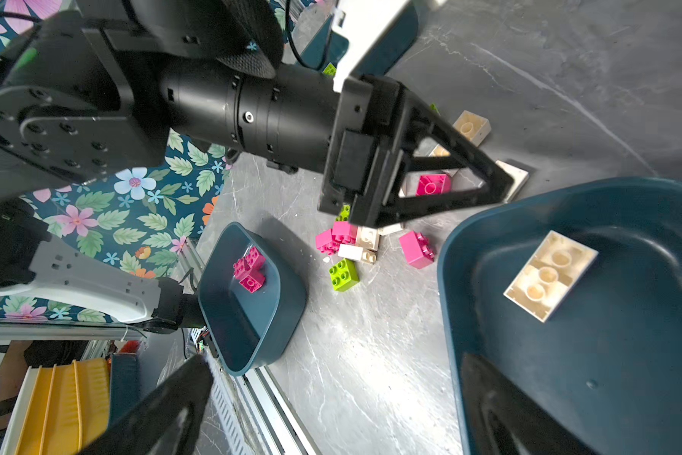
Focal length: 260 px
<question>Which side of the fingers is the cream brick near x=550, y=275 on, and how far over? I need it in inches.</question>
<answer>right: 6.9</answer>
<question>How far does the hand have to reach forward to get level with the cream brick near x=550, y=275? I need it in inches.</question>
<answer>4.0</answer>
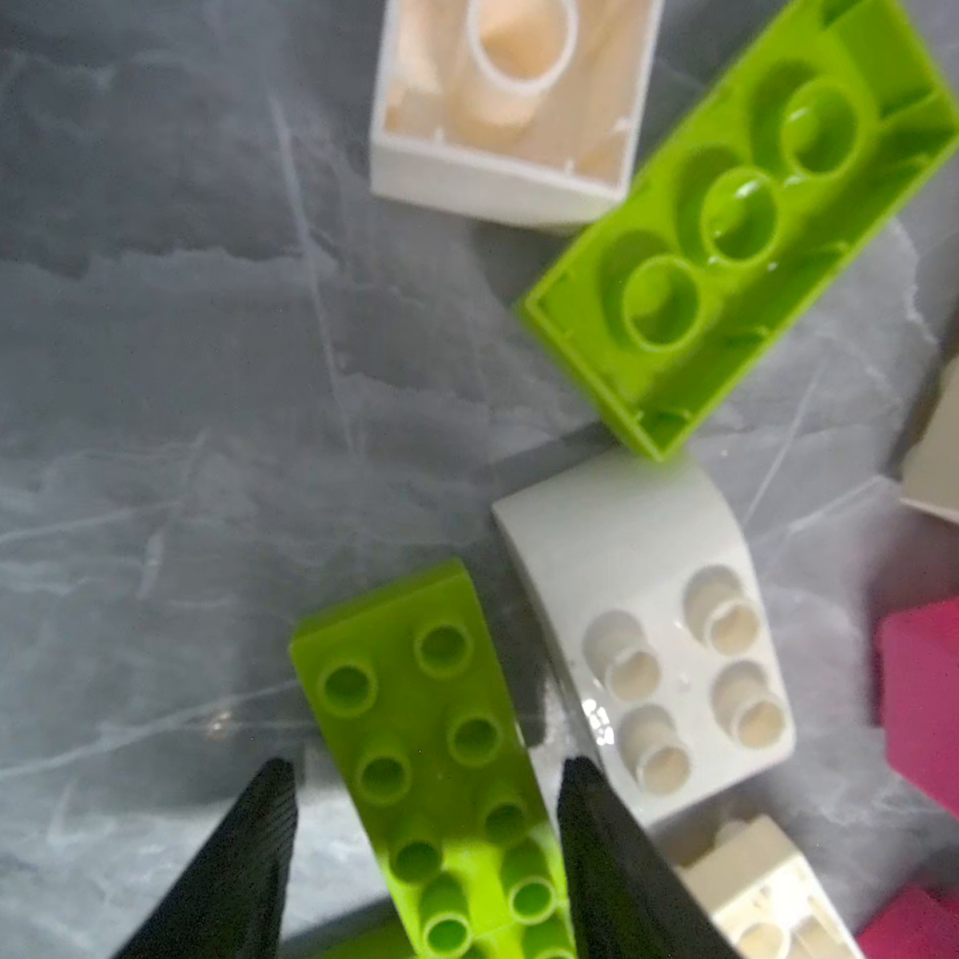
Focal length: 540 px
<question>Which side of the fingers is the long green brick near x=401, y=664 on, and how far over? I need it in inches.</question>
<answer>left: 0.2</answer>
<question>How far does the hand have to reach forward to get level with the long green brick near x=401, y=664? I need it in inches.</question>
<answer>0.2</answer>
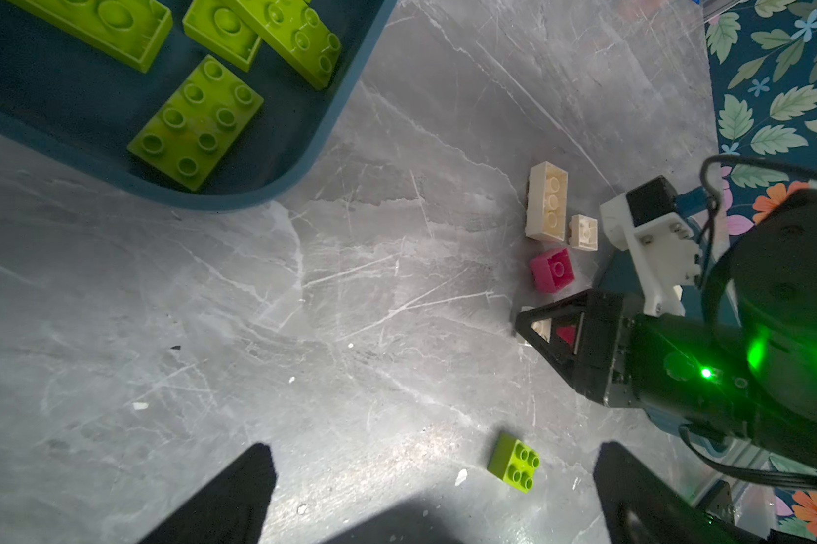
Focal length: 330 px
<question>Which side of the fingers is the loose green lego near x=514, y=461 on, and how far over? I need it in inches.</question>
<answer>right: 2.5</answer>
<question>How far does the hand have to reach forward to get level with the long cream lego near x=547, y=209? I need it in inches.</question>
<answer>9.2</answer>
